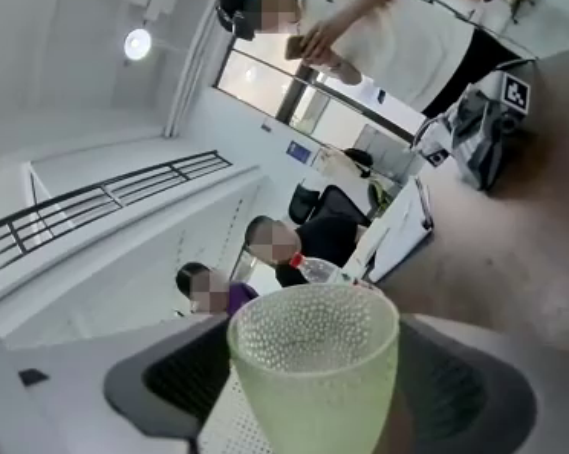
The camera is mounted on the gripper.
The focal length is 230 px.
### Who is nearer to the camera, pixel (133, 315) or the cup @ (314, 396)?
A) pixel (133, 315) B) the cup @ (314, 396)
B) the cup @ (314, 396)

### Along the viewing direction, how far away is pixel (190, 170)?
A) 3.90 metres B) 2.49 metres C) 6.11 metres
A) 3.90 metres

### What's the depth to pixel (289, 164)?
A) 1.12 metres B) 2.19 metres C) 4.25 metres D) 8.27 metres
C) 4.25 metres

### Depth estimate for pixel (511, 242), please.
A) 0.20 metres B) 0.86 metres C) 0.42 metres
A) 0.20 metres

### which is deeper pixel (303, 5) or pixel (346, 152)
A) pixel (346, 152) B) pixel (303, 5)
A) pixel (346, 152)

